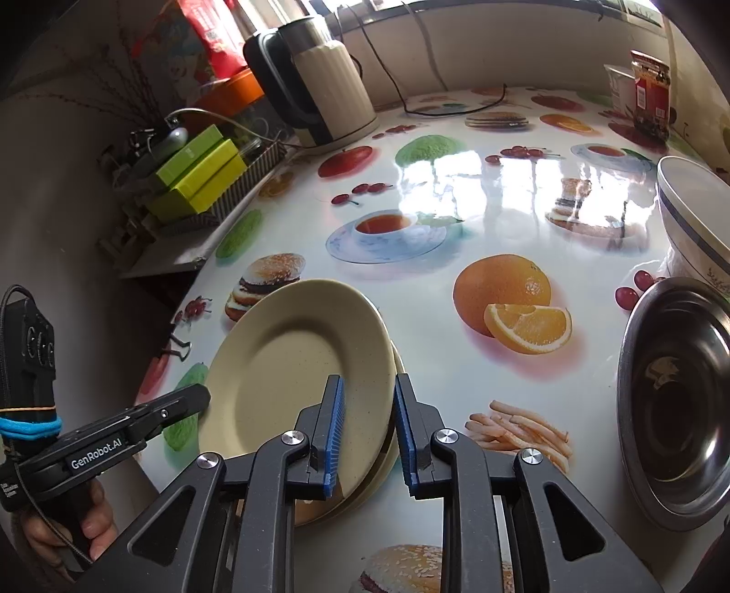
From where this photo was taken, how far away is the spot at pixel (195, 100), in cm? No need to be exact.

Estimated at 40 centimetres.

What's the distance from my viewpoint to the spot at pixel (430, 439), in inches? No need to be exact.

It's roughly 3 inches from the lens.

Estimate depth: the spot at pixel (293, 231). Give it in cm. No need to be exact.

Close to 30 centimetres.

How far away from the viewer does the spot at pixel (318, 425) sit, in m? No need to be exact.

It's 0.09 metres away.

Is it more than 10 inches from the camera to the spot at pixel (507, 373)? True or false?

False.

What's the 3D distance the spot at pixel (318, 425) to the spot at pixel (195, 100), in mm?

Around 689 millimetres, point to point.

